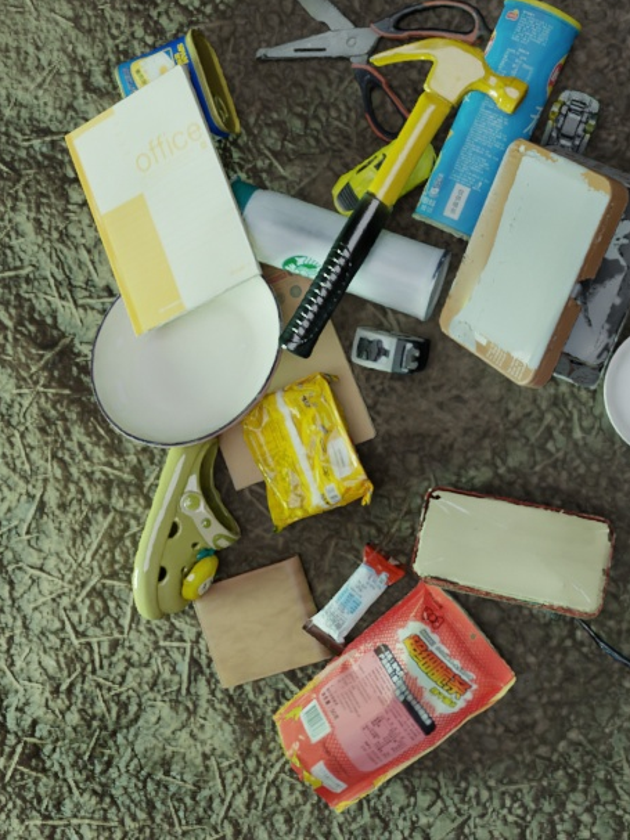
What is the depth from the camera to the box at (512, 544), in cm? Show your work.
Edges: (417, 533), (609, 570)
Actual size across the view ≈ 17.0 cm
Size in pixels = √((609 - 417)² + (570 - 533)²) = 196 px
Focal length ≈ 1270 px
Distance from the camera = focal length · actual size / size in pixels = 1270 · 17.0 / 196 = 110.2 cm
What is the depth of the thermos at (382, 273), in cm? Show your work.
Edges: (239, 209), (445, 281)
Actual size across the view ≈ 19.7 cm
Size in pixels = √((445 - 239)² + (281 - 209)²) = 218 px
Distance from the camera = focal length · actual size / size in pixels = 1270 · 19.7 / 218 = 114.8 cm
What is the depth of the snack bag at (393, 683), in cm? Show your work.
Edges: (298, 777), (476, 623)
Actual size across the view ≈ 21.3 cm
Size in pixels = √((476 - 298)² + (777 - 623)²) = 235 px
Distance from the camera = focal length · actual size / size in pixels = 1270 · 21.3 / 235 = 115.1 cm
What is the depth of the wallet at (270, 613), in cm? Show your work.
Edges: (206, 643), (316, 606)
Actual size across the view ≈ 10.8 cm
Size in pixels = √((316 - 206)² + (643 - 606)²) = 116 px
Distance from the camera = focal length · actual size / size in pixels = 1270 · 10.8 / 116 = 118.2 cm
